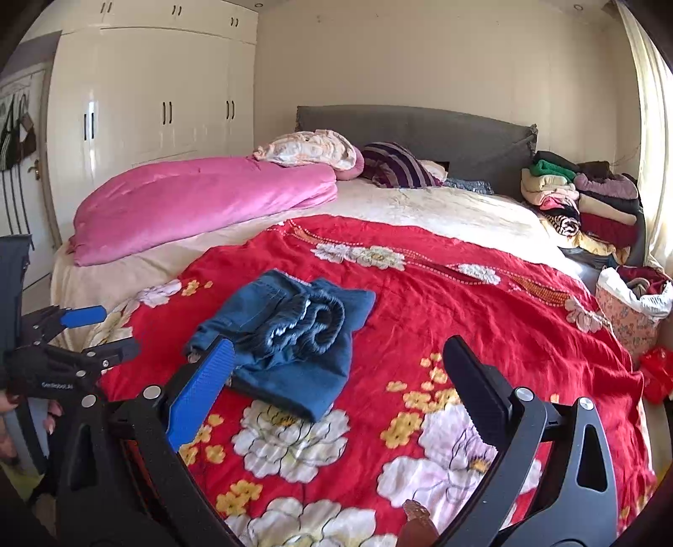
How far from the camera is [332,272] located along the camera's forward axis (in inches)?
18.67

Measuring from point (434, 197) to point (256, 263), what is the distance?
42.78 inches

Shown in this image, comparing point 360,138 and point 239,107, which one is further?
point 239,107

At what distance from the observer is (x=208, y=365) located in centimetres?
8.7

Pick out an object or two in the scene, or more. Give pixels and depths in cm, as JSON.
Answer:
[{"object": "pants", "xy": [295, 336], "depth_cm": 27.2}]

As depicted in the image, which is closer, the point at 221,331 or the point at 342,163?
the point at 221,331

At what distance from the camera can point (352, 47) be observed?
1808mm

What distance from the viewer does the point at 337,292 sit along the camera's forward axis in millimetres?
383

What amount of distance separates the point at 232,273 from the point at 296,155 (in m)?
0.919

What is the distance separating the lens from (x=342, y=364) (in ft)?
0.905

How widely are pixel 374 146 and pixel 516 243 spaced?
1.241 metres

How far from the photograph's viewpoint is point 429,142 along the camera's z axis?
1.758 m

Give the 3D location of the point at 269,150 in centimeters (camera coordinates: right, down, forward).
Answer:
(-33.9, -60.4, 119.7)

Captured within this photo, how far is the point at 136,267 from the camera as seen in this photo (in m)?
0.508

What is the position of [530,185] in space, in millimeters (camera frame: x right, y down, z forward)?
(1316, -563, 1328)

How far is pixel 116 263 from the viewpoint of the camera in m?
0.526

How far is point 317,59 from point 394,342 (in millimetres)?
2790

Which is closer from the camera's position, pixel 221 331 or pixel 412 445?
pixel 412 445
